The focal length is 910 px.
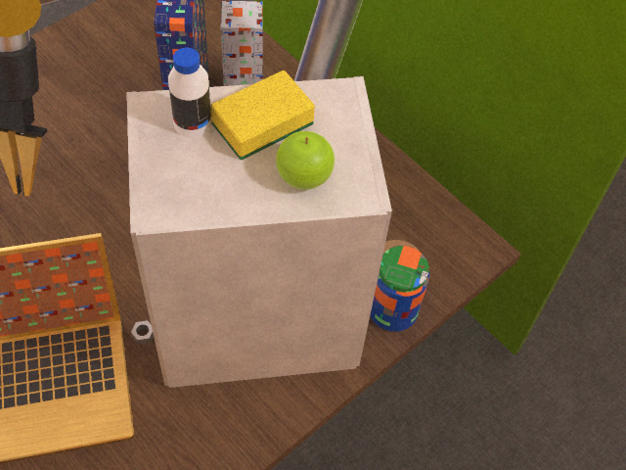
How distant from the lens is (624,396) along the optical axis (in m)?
2.218

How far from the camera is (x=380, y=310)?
145.5 cm

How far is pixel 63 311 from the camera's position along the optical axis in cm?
143.4

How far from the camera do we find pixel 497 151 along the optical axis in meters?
1.853

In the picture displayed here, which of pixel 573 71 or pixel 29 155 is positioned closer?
pixel 29 155

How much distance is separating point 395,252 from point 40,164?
2.241ft

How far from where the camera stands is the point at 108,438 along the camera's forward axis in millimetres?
1367

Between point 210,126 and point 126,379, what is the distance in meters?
0.480

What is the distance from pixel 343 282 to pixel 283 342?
7.13 inches

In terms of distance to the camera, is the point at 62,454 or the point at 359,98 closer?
the point at 359,98

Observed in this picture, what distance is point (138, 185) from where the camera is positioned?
109.5cm

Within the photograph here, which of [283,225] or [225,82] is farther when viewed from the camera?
[225,82]

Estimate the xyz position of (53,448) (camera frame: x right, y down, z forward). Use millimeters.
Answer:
(-386, 318, 1354)

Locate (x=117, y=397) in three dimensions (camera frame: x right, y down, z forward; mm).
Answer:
(-301, 250, 1403)

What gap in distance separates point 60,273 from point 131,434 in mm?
266

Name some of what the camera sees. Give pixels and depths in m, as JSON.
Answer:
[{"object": "jar", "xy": [399, 288], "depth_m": 1.381}, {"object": "bottle", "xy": [190, 94], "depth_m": 1.071}, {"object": "nut", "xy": [142, 338], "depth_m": 1.453}, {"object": "sponge", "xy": [262, 115], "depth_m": 1.116}]

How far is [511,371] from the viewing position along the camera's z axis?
224.0 centimetres

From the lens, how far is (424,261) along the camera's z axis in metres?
1.404
